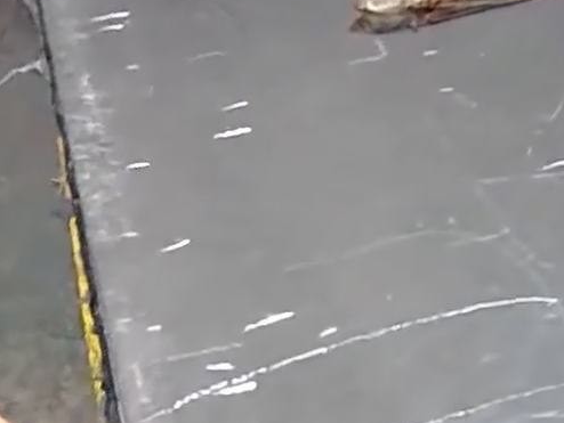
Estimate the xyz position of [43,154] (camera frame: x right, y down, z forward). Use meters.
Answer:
(-0.544, -0.131, 1.887)

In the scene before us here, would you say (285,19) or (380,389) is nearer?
(380,389)

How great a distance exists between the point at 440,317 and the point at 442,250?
2.24 inches

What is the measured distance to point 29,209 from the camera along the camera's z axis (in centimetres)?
177.9

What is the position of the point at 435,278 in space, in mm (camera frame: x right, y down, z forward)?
(98, 43, 526)

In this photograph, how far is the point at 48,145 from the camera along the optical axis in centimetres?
190.9

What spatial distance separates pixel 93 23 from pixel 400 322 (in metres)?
0.403

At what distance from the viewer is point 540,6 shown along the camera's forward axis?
734 millimetres

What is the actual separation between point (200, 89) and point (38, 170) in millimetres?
1282

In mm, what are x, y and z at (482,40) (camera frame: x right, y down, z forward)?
(171, -146, 700)

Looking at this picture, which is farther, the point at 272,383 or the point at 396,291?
the point at 396,291

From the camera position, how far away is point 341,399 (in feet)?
1.518

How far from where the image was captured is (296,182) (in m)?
0.589

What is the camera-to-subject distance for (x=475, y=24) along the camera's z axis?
720 millimetres

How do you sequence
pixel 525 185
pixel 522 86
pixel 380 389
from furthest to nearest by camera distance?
1. pixel 522 86
2. pixel 525 185
3. pixel 380 389

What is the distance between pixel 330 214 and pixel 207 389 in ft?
0.520

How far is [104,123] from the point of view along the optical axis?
62.3 cm

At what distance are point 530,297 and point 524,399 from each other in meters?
0.075

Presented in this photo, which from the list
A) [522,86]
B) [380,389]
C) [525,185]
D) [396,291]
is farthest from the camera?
[522,86]

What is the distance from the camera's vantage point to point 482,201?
1.866 feet

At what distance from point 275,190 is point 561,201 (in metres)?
0.198

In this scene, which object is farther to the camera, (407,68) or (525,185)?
(407,68)

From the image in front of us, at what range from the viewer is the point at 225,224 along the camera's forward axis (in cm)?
56.1
